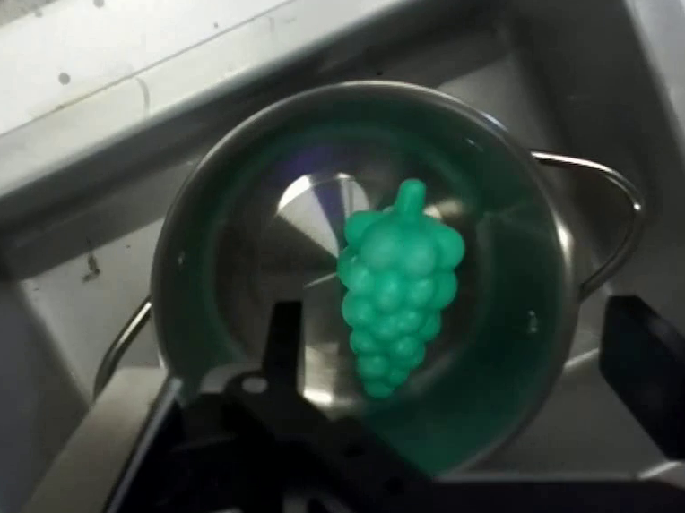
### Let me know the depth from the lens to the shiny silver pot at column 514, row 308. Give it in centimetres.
about 20.4 cm

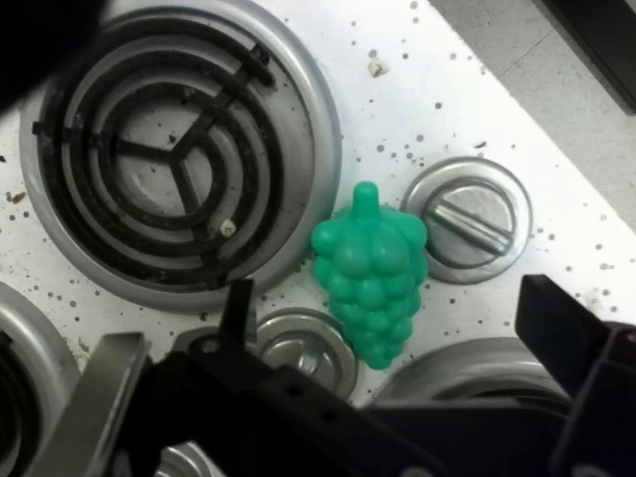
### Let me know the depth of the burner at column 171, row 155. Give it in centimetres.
about 20.2 cm

